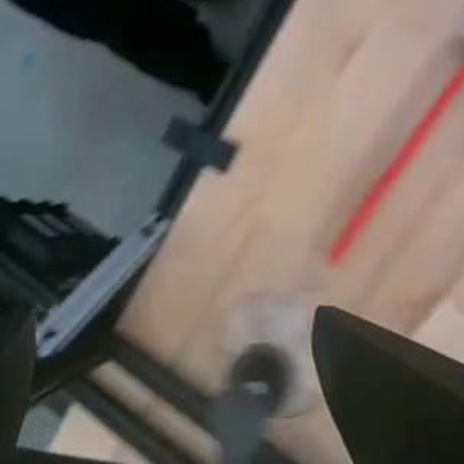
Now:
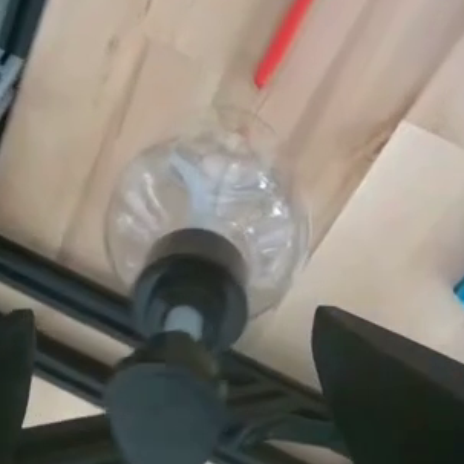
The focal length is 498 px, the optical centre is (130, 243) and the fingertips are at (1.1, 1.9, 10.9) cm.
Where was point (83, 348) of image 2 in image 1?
[172, 439]
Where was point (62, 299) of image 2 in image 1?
[165, 396]
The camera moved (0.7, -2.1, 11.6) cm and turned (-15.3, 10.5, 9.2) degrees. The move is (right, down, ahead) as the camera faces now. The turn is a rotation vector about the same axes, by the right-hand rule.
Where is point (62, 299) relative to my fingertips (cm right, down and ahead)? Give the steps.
Same point in image 1: (165, 396)
Lens distortion: small
With the camera's turn undone = (165, 396) rotated by (15.3, -10.5, -9.2) degrees = (86, 259)
Disparity in y = 259 - 299 = -40 px
Pixels from centre = 259 - 243 = 16 px
Depth = (focal length * move down - pixels from centre * move ahead) / disparity = (498 * (-2.1) - 16 * 11.6) / (-40) = (-1045.8 - 185.6) / (-40) = -1231.4 / (-40) = 30.8 cm
Right of the camera = (x - centre x) * depth / focal length = (62 - 130) * 30.8 / 498 = -4.2 cm
Down from the camera = (y - centre y) * depth / focal length = (299 - 243) * 30.8 / 498 = 3.5 cm
From the fingertips = (right, down, depth) - fingertips = (-4.2, 3.5, 30.8) - (1.1, 1.9, 10.9) = (-5.3, 1.6, 19.9) cm
Between the fingers? no
